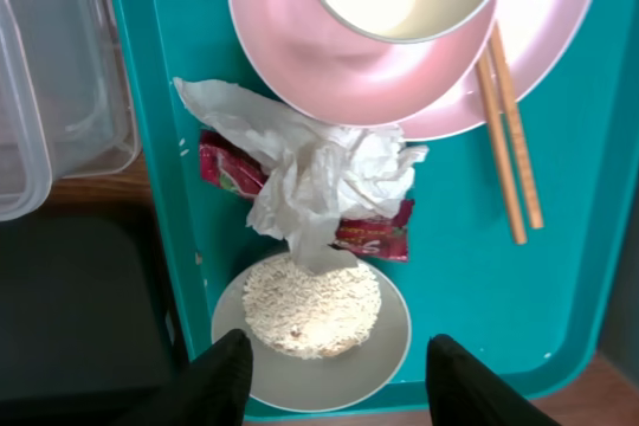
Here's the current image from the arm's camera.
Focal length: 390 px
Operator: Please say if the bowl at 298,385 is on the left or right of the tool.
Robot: Left.
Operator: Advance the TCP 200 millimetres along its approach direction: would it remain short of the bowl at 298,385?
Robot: No.
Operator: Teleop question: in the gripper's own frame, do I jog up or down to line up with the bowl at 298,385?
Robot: Down.
